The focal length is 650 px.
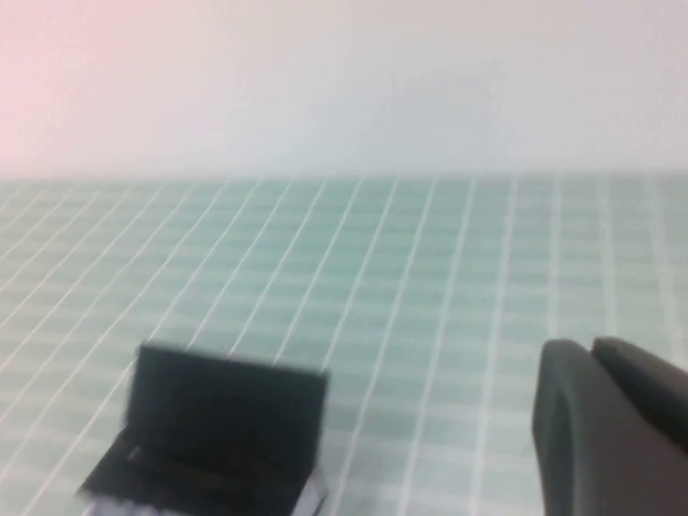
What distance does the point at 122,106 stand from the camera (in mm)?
878

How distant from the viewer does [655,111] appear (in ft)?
2.32

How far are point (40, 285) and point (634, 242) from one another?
2.192 feet

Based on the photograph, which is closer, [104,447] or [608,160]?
[104,447]

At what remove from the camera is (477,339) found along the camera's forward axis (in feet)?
1.94

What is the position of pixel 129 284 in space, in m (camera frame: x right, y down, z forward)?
(-0.245, 0.014, 0.756)

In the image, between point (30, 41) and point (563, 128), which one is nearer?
point (563, 128)

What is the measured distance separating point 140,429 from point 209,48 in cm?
48.8

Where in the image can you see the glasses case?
[215, 434]

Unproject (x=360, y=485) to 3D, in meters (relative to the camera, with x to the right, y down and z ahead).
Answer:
(0.014, 0.159, 0.486)

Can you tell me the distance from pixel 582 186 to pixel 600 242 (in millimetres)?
113

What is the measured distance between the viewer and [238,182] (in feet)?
3.01

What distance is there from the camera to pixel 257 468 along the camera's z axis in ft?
1.50

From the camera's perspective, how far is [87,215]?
0.91 meters

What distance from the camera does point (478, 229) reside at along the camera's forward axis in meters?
0.73

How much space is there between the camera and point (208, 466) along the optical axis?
467mm

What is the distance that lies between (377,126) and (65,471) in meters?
0.51

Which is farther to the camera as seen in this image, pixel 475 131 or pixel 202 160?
pixel 202 160
